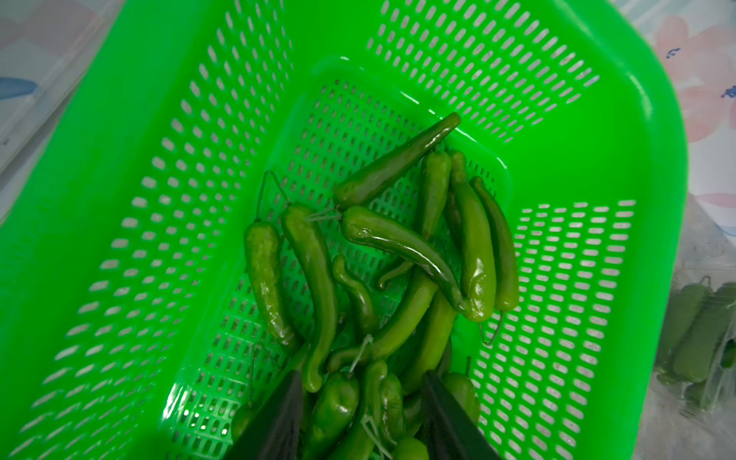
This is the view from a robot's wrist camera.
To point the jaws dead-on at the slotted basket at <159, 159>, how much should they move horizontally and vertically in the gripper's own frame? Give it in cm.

left by 7.6 cm and up by 6.8 cm

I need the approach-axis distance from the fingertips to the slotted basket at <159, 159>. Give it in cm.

3.6 cm

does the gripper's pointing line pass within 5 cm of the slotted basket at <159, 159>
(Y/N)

N

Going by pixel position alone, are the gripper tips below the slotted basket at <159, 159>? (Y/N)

Y

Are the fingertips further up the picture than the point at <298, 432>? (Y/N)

Y

